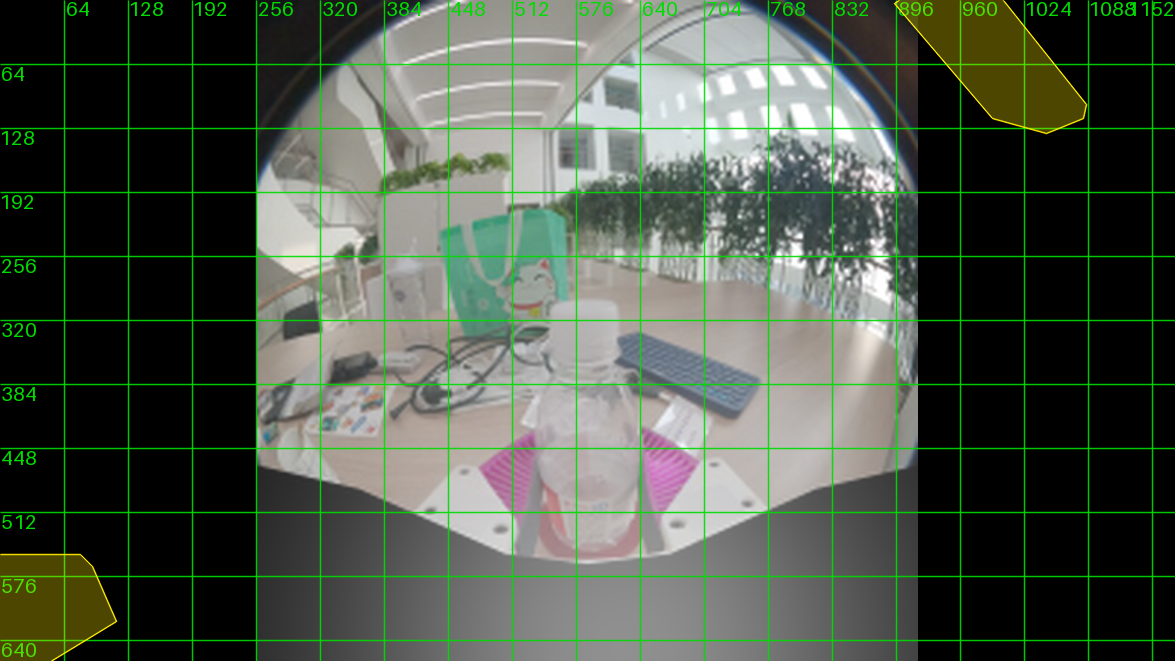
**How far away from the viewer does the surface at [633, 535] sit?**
5.7 in

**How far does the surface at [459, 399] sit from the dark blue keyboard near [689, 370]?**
13.2 in

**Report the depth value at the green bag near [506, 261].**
18.4 in

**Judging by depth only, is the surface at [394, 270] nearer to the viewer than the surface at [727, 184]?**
yes

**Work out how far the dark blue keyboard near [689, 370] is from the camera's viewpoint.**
14.3 in

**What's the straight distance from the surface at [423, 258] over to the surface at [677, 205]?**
113.9 in

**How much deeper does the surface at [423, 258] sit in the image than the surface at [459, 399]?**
79.8 in

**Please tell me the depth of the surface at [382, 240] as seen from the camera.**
80.2 in

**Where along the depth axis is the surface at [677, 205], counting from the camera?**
100.0 in

